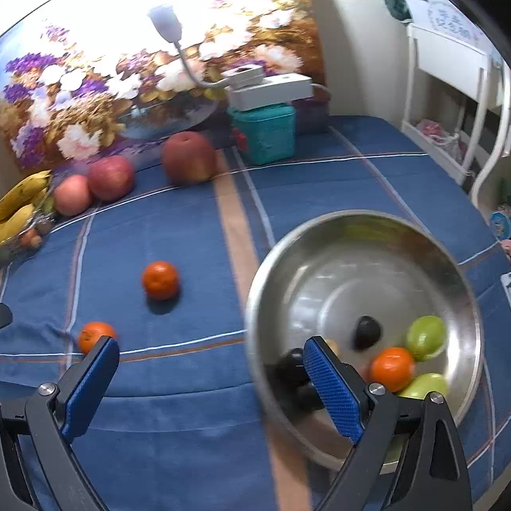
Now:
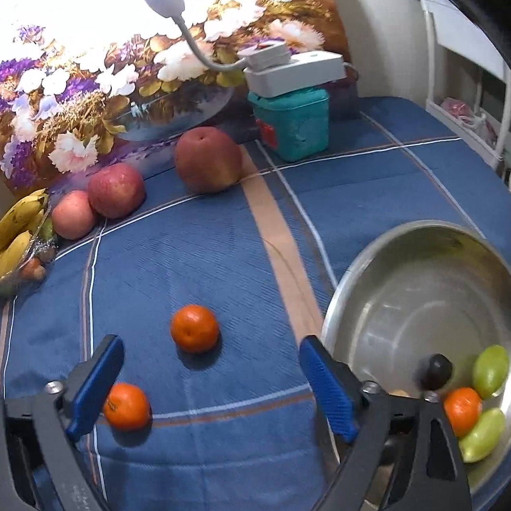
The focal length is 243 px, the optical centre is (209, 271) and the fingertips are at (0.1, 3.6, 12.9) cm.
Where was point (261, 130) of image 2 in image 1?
[237, 137]
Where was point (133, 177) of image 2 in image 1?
[127, 168]
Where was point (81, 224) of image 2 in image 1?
[78, 203]
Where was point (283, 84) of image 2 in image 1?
[255, 100]
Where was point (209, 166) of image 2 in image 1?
[189, 163]
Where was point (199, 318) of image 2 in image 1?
[164, 269]
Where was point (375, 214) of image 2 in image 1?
[321, 207]
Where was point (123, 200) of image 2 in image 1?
[116, 185]
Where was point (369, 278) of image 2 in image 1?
[299, 252]
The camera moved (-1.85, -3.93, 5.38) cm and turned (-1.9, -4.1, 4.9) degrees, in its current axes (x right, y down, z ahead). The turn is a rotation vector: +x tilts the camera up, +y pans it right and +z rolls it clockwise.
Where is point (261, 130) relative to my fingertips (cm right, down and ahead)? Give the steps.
Match in image 1: (237, 137)
Lens distortion: too large to triangulate
Depth ≈ 26.2 cm
Right of the camera ≈ 6.5 cm
Down from the camera ≈ -17.7 cm
From the fingertips = (right, down, depth) − fingertips = (6.5, -17.7, 26.2) − (0.1, 3.6, 12.9) = (6.4, -21.3, 13.3) cm
Between the fingers? no
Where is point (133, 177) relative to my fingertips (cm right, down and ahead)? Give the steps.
Match in image 1: (127, 168)
Lens distortion: too large to triangulate
Depth ≈ 28.0 cm
Right of the camera ≈ -9.6 cm
Down from the camera ≈ -11.8 cm
From the fingertips = (right, down, depth) − fingertips = (-9.6, -11.8, 28.0) − (0.1, 3.6, 12.9) = (-9.7, -15.4, 15.1) cm
Between the fingers? no
